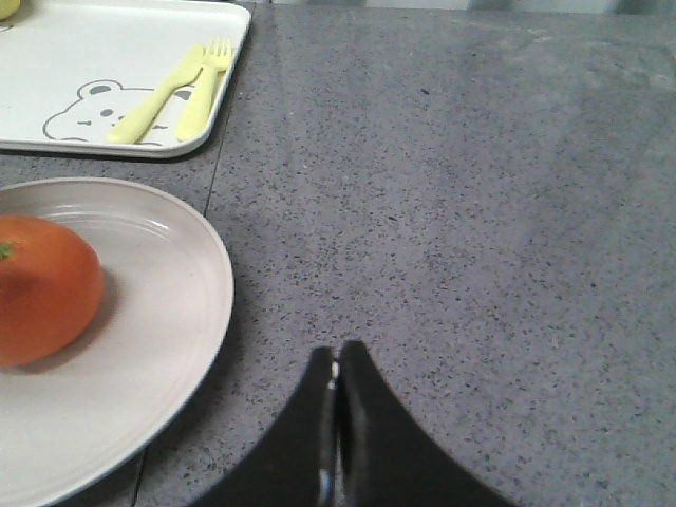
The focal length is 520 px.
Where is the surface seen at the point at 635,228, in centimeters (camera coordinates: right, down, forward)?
(20.0, -0.8, 34.9)

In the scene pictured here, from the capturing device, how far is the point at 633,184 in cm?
38.3

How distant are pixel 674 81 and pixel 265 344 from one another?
1.566 ft

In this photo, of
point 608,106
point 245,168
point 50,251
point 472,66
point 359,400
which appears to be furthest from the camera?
point 472,66

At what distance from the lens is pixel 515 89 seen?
480 millimetres

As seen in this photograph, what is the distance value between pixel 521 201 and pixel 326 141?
15.2cm

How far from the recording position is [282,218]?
342mm

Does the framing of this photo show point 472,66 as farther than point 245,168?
Yes

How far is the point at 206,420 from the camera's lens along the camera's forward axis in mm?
241

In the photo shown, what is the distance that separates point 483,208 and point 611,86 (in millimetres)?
240

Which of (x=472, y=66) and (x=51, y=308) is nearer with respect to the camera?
(x=51, y=308)

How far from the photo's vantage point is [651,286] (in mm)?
312

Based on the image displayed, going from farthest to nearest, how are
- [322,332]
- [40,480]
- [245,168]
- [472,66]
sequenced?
[472,66] > [245,168] > [322,332] > [40,480]

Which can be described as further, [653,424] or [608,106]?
[608,106]

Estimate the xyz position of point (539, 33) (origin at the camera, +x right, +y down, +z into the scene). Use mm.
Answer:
(222, -226, 571)

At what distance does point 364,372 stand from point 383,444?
0.024 metres

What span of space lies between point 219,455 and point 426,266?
0.158 m

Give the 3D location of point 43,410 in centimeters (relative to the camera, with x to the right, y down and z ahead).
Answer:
(-13.4, 7.8, 24.2)

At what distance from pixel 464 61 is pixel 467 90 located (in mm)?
57

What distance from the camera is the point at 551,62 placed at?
521 millimetres

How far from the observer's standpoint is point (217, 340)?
0.239 m

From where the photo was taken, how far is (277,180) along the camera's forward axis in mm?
370

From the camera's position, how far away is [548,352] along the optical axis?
0.905 feet
